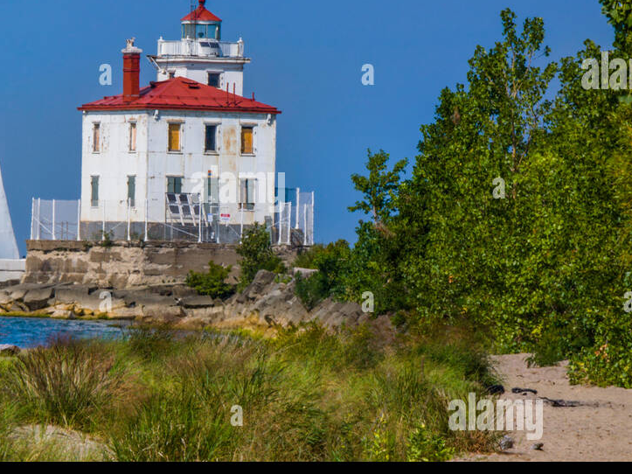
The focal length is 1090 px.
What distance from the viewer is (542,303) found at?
21.5 m

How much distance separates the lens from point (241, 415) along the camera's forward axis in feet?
35.6

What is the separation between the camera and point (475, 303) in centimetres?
2298

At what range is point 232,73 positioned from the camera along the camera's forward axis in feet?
215

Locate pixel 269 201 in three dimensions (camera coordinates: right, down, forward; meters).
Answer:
(-2.46, -1.87, 57.77)

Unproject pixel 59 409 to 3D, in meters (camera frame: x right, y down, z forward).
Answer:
(-2.89, 1.94, 12.13)

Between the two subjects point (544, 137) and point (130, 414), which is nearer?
point (130, 414)

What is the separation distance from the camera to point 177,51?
6574cm

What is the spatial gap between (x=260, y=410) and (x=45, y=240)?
48.4 metres

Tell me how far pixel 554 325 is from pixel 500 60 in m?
9.04

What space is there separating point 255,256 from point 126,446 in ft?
142

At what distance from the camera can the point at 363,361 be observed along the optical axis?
18.1 metres

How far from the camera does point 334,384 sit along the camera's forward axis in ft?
48.9

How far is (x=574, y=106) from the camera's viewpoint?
2915 centimetres

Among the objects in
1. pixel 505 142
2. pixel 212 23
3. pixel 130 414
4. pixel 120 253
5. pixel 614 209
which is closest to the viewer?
pixel 130 414

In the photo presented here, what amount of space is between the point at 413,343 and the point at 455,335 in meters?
1.58

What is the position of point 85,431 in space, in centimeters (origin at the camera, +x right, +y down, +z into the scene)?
(-251, 212, 1175)

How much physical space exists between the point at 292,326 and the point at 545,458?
11.0 metres

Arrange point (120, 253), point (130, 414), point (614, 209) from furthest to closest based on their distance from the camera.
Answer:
point (120, 253) → point (614, 209) → point (130, 414)

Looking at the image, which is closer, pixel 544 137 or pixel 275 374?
pixel 275 374

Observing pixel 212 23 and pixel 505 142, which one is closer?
pixel 505 142

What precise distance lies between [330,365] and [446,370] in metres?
1.89

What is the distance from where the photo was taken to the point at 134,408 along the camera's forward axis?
1090cm
